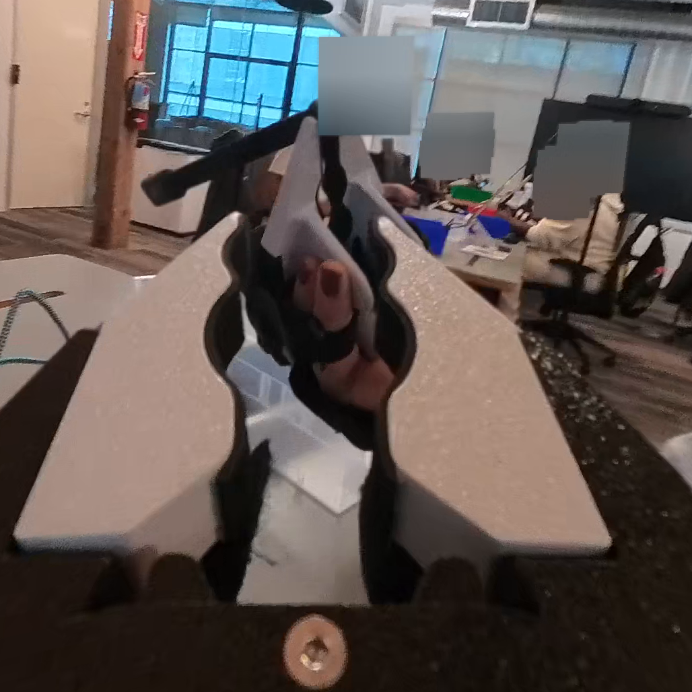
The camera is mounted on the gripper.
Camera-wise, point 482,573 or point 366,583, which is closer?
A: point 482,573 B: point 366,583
A: point 482,573
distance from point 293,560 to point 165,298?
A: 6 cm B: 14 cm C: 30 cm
C: 30 cm
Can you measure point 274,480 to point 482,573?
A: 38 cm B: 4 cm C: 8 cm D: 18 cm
A: 38 cm
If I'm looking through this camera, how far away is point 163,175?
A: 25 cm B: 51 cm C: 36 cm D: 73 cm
A: 25 cm
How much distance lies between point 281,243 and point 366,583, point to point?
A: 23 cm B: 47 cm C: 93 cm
A: 23 cm
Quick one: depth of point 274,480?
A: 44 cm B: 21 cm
A: 44 cm
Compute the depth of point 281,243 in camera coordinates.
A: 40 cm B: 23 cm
B: 23 cm
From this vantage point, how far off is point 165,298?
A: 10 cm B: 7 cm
A: 10 cm
